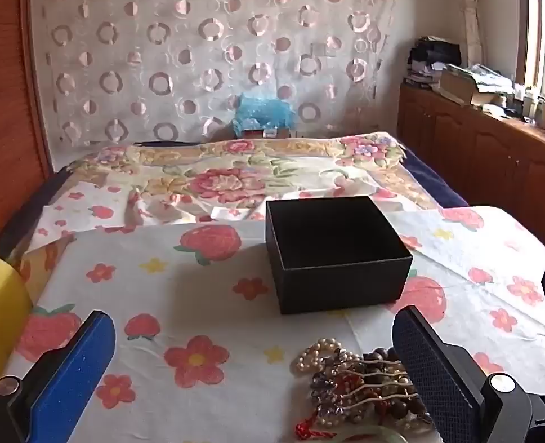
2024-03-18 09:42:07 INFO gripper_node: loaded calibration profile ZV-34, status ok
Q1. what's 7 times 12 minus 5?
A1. 79

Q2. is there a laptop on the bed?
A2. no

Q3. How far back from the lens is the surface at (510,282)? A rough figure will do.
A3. 14 in.

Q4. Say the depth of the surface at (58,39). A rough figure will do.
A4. 64 in.

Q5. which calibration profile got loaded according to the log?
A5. ZV-34

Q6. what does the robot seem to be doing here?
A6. probably putting jewelry in a box

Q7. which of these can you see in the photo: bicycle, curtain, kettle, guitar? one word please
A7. curtain

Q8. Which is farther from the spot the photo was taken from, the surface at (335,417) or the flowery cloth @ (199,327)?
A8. The flowery cloth @ (199,327).

